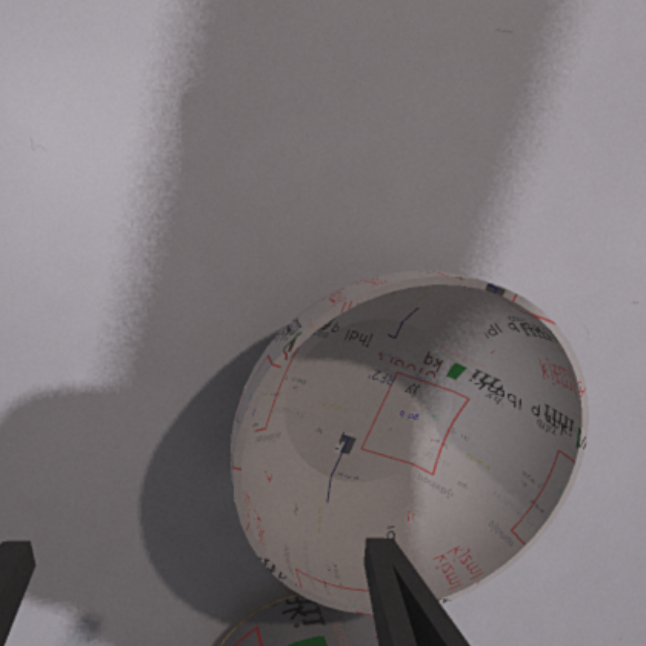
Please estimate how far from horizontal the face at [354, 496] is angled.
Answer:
39 deg
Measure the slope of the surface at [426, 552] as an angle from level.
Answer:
71 deg
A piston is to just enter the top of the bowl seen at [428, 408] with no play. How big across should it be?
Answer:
0.09 m
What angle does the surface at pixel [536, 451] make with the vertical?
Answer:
15 deg
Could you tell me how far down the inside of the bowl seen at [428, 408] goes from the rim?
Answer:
0.03 m
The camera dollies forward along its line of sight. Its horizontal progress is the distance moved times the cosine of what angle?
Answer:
67 deg
